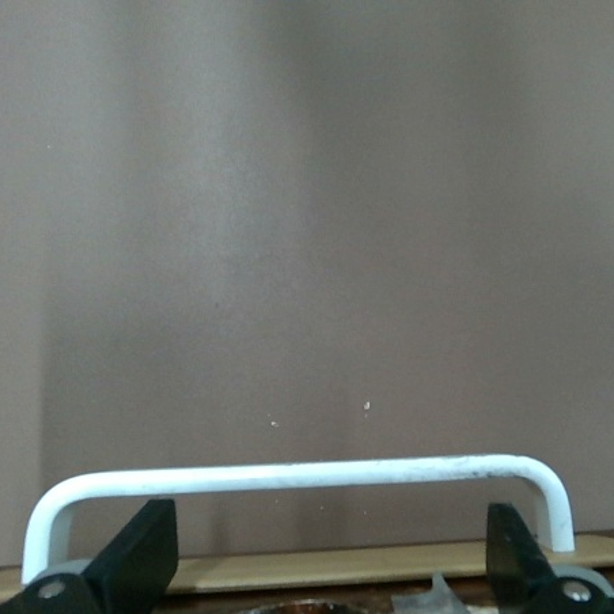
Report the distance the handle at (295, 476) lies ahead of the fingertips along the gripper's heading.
9 millimeters
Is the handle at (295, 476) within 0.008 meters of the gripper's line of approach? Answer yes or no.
no
